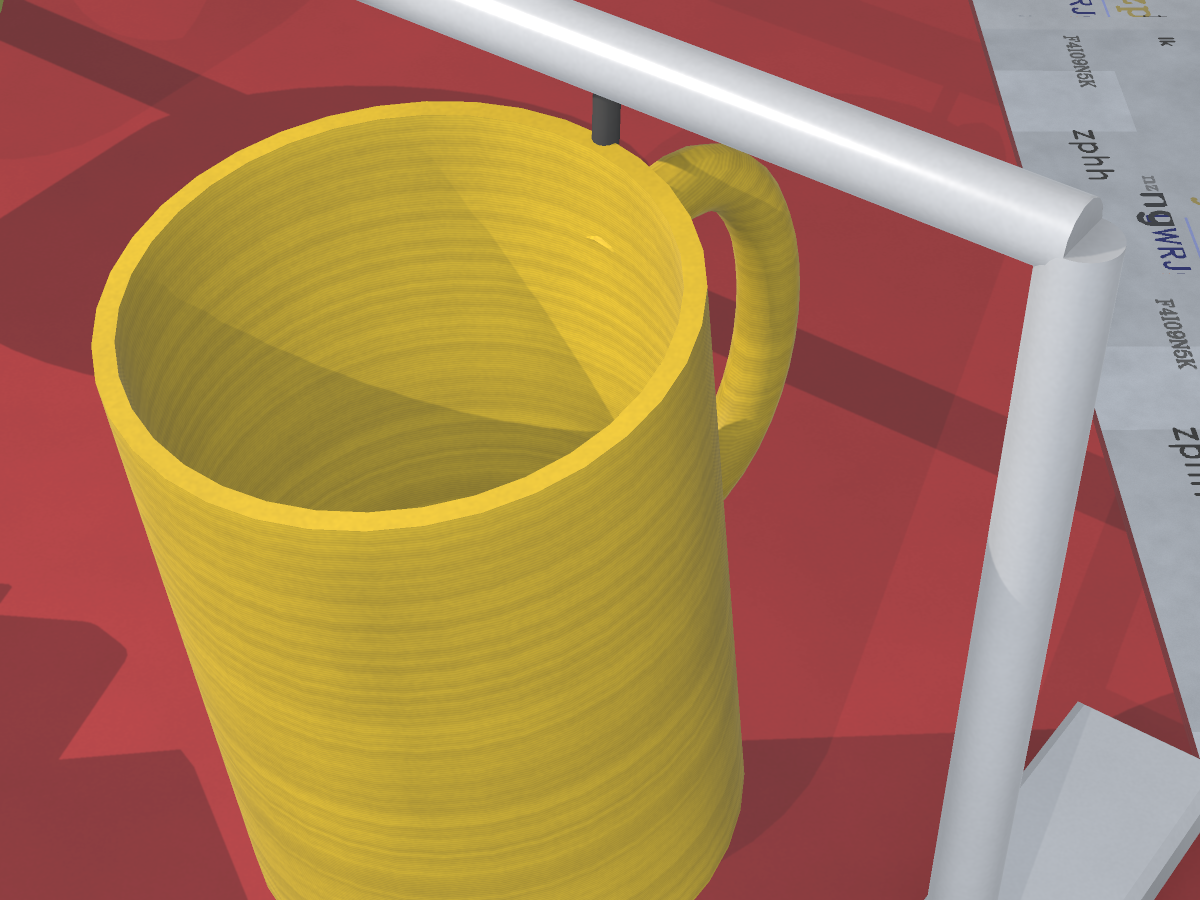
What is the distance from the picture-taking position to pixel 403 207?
0.353 meters

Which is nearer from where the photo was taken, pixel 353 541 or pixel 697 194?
pixel 353 541

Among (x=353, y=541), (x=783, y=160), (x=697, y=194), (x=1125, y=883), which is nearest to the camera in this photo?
(x=353, y=541)

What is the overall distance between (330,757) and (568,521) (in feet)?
0.177

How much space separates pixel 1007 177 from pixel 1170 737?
0.637ft

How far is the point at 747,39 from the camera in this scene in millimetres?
654

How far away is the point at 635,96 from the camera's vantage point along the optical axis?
320mm

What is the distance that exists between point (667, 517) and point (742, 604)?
175mm

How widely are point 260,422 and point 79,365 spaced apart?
0.185 m

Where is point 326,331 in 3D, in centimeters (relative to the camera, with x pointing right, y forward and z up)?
(-4.1, 36.5, 1.8)

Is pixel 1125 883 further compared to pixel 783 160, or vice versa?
pixel 1125 883

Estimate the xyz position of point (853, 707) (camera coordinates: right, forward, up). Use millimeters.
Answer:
(48, 464, -49)

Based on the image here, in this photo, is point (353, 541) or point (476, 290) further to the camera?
point (476, 290)

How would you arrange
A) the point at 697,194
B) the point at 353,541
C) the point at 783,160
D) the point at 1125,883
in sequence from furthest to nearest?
the point at 1125,883
the point at 697,194
the point at 783,160
the point at 353,541

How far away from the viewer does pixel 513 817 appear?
1.095ft

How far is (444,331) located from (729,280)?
0.206m

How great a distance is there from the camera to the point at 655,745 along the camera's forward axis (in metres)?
0.340

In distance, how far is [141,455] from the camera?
0.986 ft

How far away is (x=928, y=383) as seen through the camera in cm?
54.1

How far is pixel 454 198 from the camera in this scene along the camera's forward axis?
35.2cm

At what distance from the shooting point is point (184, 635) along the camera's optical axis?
336 mm

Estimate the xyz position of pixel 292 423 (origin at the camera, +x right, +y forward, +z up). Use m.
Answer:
(-0.047, 0.372, 0.004)
